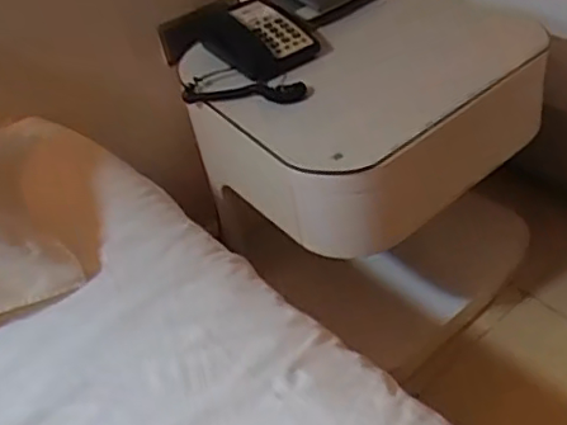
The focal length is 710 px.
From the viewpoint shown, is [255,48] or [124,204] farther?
[255,48]

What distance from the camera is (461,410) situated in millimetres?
1372

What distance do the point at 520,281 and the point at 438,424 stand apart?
86.9 cm

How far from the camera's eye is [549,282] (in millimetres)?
1529

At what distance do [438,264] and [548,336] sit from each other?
0.929 feet

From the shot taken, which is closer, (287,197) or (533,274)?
(287,197)

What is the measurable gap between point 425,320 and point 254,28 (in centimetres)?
67.0

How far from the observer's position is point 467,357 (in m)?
1.429

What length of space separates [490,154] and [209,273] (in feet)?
1.998

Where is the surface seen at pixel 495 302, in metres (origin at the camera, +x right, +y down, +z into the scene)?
(0.457, 0.196, 1.489)

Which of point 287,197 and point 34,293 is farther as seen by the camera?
point 287,197

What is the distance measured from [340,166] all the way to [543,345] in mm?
680

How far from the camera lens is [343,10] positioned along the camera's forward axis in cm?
145.6

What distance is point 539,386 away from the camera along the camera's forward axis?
136.4cm

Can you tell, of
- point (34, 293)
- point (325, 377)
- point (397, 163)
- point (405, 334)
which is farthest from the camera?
point (405, 334)

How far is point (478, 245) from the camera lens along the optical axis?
1487 mm

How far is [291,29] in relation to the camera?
1342mm

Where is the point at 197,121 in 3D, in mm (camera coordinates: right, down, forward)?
(-151, -163, 1285)

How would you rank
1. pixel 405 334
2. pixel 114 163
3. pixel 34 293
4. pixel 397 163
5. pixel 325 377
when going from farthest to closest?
pixel 405 334, pixel 114 163, pixel 397 163, pixel 34 293, pixel 325 377

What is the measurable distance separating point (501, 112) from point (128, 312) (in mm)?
745

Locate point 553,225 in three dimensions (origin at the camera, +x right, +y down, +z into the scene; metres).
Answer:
(0.620, 0.030, 1.563)

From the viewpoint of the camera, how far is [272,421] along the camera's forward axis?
0.749m

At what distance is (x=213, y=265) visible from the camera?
0.966 m
